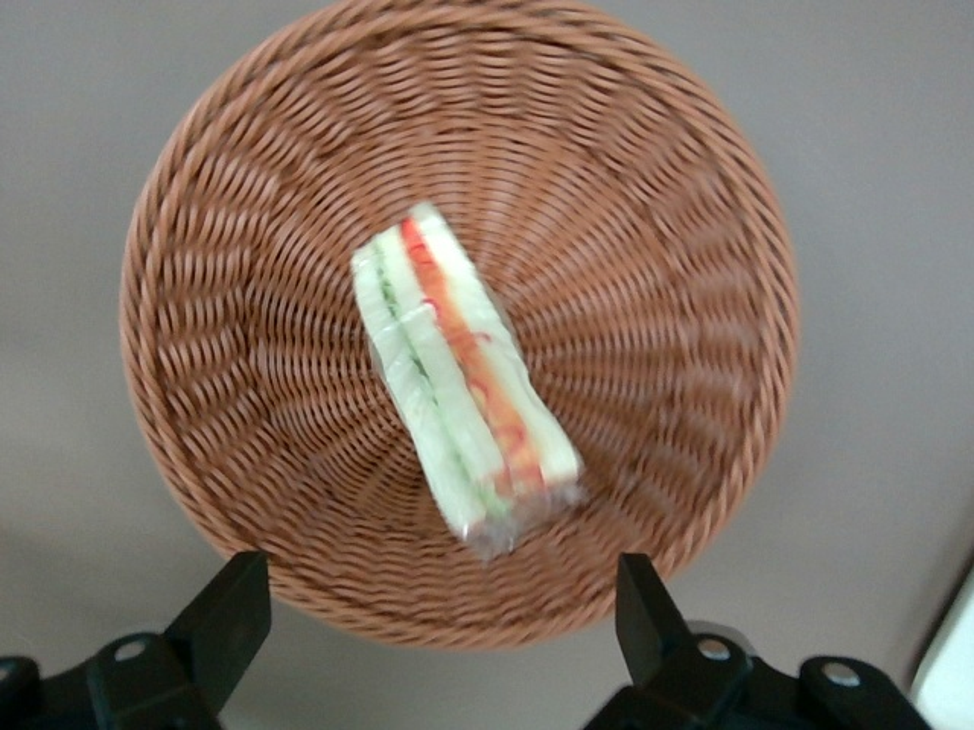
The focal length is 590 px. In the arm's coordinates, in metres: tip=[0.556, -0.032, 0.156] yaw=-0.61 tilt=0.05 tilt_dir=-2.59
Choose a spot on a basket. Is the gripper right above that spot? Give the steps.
Basket: at (656, 274)
Spot straight below the gripper: (454, 517)
Offset right in the image: about 0.092 m
Offset up in the image: about 0.071 m
Image right, in the arm's axes = (cos(yaw), sin(yaw)) = (cos(-0.61), sin(-0.61)) = (0.820, -0.573)
Image up, in the arm's axes = (-sin(yaw), cos(yaw)) = (0.573, 0.820)
Move = offset right * image right + offset up * image up = 0.092 * (0.820, -0.573) + 0.071 * (0.573, 0.820) = (0.116, 0.006) m
Goal = tip + move = (0.556, -0.032) + (0.116, 0.006) = (0.672, -0.026) m
Length of the move = sqrt(0.116^2 + 0.006^2) = 0.116 m
Lined up (within 0.02 m)? 0.116 >= 0.02, so no
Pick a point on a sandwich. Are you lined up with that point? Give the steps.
Sandwich: at (455, 388)
Spot straight below the gripper: (454, 517)
Offset right in the image: about 0.000 m
Offset up in the image: about 0.037 m
Image right, in the arm's axes = (cos(yaw), sin(yaw)) = (cos(-0.61), sin(-0.61)) = (0.820, -0.573)
Image up, in the arm's axes = (-sin(yaw), cos(yaw)) = (0.573, 0.820)
Move = offset right * image right + offset up * image up = 0.000 * (0.820, -0.573) + 0.037 * (0.573, 0.820) = (0.021, 0.030) m
Goal = tip + move = (0.556, -0.032) + (0.021, 0.030) = (0.577, -0.002) m
Length of the move = sqrt(0.021^2 + 0.030^2) = 0.037 m
Lined up (within 0.02 m)? 0.037 >= 0.02, so no
